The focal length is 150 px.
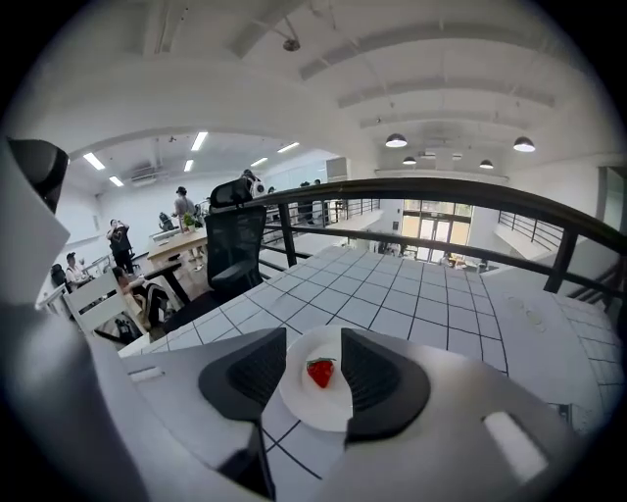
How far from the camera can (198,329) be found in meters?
0.239

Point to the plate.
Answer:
(312,406)

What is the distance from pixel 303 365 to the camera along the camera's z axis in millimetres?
177

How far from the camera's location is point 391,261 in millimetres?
436

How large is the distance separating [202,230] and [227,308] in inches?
73.49

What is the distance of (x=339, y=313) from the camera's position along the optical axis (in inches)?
10.61

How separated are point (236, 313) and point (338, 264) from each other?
1.022ft

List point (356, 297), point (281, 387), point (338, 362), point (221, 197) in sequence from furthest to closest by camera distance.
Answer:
point (221, 197) > point (356, 297) > point (338, 362) > point (281, 387)

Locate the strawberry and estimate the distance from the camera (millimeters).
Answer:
[320, 371], 160 millimeters

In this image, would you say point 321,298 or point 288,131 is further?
point 288,131

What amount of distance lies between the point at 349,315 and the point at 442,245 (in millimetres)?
474

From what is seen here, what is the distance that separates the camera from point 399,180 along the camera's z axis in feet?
1.480

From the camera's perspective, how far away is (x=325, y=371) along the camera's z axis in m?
0.160

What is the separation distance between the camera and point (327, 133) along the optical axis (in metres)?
3.197

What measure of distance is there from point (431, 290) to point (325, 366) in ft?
0.951

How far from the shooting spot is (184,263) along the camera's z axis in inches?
112.86

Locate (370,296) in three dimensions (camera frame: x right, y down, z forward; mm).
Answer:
(124, 92, 302)

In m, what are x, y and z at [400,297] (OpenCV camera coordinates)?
(0.186, 0.093, 0.284)

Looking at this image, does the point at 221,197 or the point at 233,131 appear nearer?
the point at 221,197
